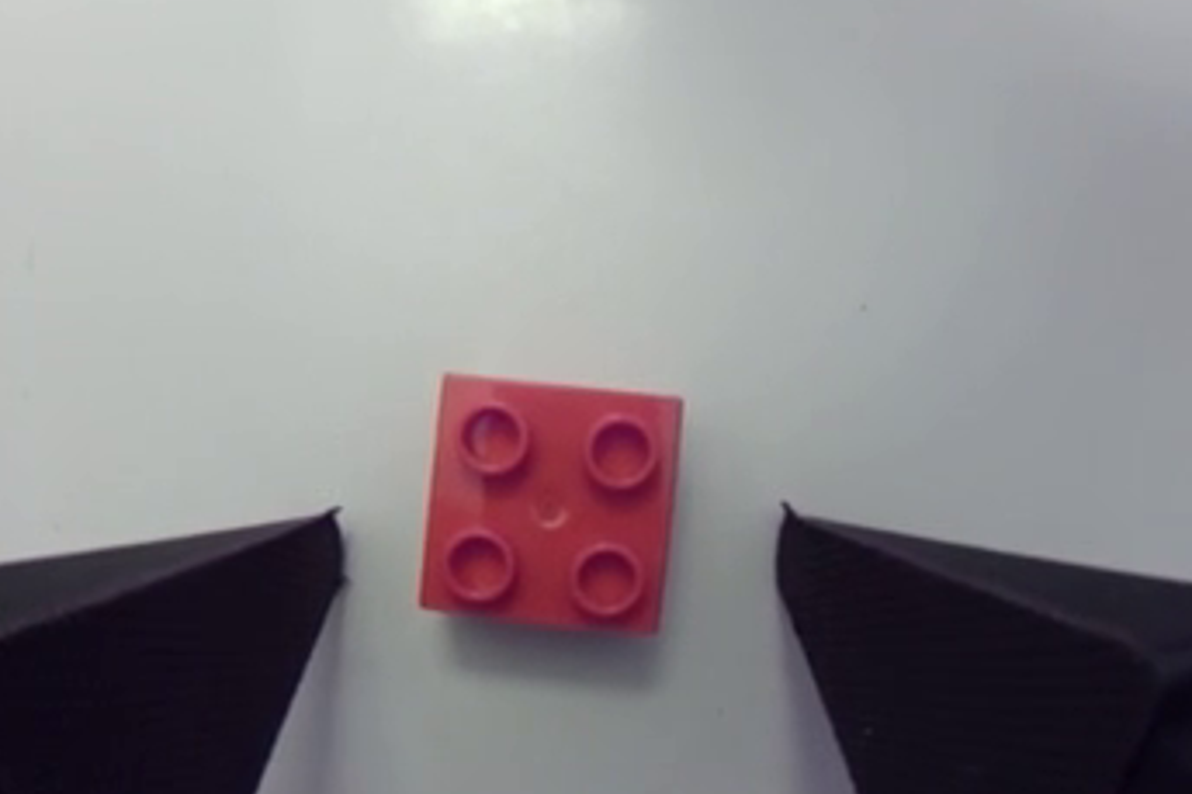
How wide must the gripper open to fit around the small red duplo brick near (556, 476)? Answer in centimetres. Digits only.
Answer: 3.1
